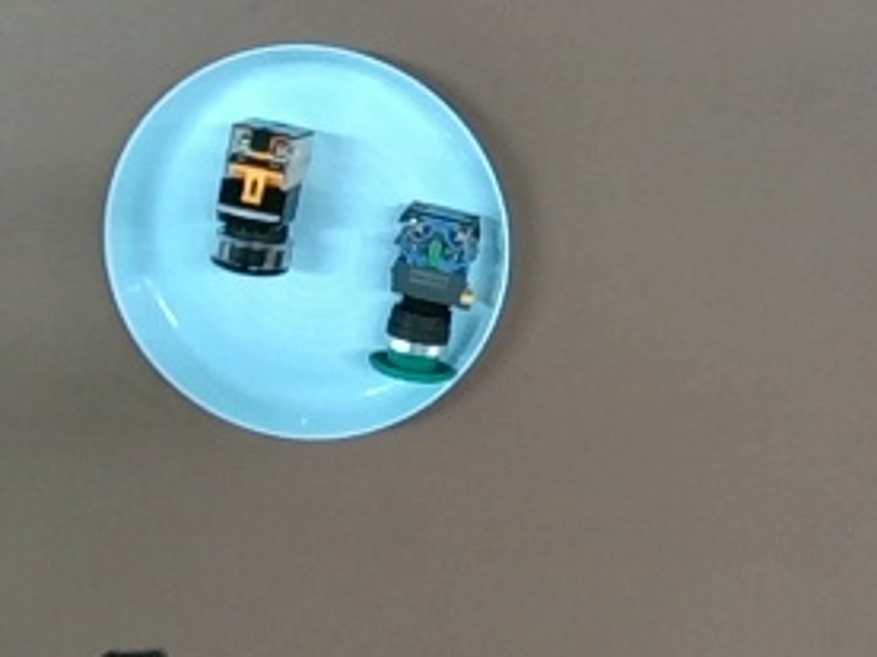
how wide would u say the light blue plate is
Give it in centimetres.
about 18.3 centimeters
